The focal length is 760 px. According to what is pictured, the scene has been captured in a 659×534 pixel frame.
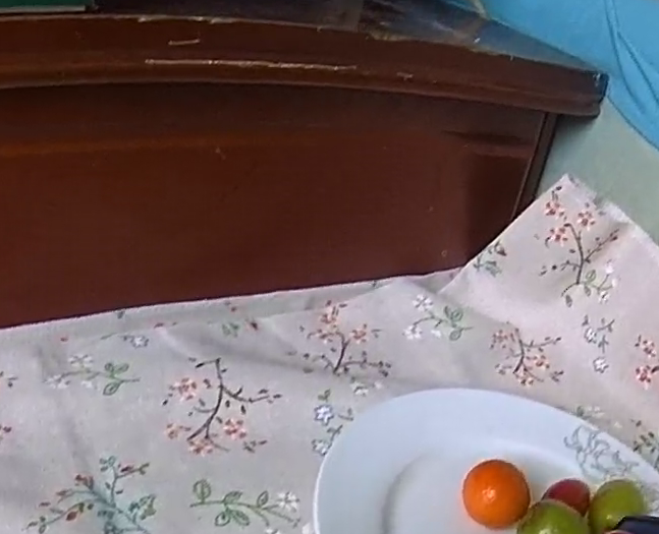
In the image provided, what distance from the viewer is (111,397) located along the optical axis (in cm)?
32.7

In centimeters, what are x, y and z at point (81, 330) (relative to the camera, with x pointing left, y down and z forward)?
(12.0, 2.9, 35.8)

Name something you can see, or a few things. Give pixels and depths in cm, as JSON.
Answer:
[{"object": "cabinet", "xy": [130, 195], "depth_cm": 34.9}]

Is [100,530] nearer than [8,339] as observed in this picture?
Yes

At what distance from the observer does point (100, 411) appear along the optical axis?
12.62 inches

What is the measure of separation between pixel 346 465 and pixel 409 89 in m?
0.188

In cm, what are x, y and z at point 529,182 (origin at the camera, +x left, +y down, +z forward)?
(-12.9, -5.9, 48.3)

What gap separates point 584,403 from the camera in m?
0.422

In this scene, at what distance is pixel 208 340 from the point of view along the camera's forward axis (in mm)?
381

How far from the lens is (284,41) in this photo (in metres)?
0.329

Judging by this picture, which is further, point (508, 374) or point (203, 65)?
point (508, 374)

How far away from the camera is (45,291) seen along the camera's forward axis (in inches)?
13.78

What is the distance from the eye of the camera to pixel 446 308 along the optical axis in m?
0.449

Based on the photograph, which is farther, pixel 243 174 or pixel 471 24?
pixel 471 24

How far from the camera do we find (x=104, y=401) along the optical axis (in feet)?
1.066

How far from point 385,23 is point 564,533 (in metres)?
0.262

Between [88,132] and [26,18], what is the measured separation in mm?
66

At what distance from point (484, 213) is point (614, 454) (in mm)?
172
